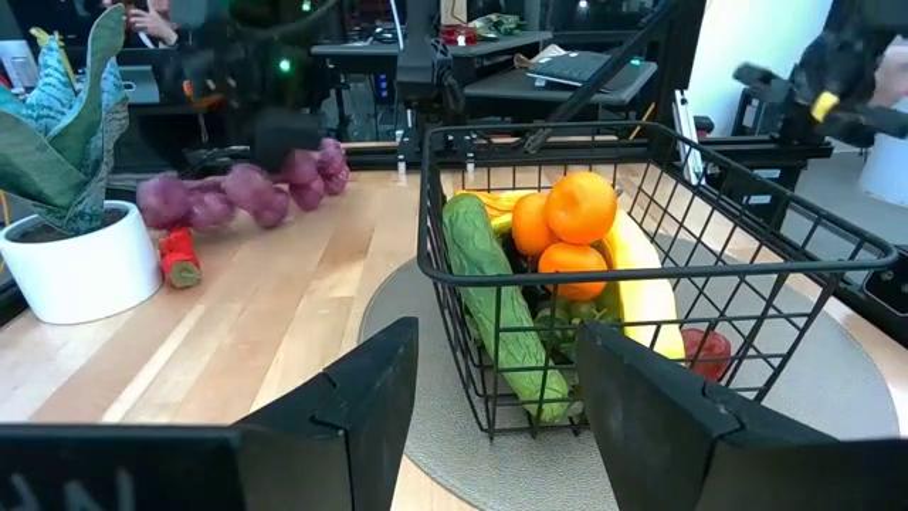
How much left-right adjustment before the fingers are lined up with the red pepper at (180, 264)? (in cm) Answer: 26 cm to the left
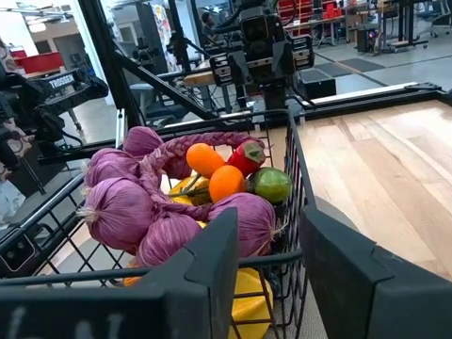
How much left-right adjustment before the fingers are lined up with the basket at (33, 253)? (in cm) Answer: 31 cm to the left
